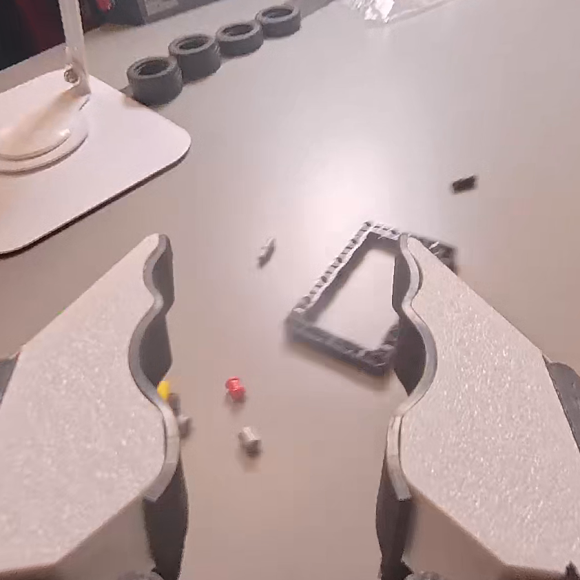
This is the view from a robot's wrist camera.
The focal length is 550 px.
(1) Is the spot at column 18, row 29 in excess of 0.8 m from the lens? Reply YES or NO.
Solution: YES.
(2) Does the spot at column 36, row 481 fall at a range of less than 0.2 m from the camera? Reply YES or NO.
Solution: YES.
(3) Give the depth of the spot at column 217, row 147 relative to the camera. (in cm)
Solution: 40.6 cm.
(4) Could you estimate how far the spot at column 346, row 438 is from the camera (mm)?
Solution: 237 mm.
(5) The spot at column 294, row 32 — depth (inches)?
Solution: 20.6 in.
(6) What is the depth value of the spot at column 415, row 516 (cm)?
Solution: 7.0 cm.
